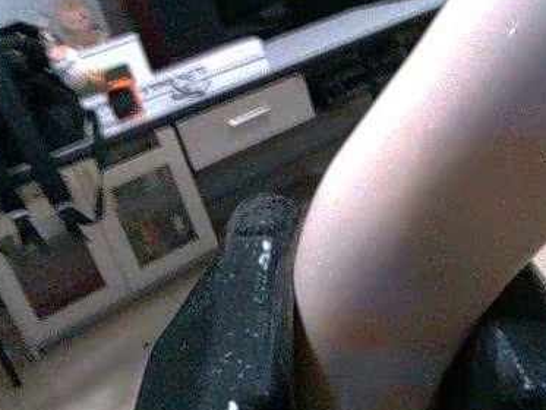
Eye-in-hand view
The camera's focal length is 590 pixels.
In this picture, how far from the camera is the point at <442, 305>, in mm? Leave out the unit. 61
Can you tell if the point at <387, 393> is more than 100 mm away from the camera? nope
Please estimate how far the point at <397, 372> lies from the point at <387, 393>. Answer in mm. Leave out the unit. 3
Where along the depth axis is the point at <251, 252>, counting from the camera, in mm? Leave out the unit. 70
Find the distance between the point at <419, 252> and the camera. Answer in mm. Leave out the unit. 59
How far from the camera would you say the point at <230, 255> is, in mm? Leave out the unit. 71
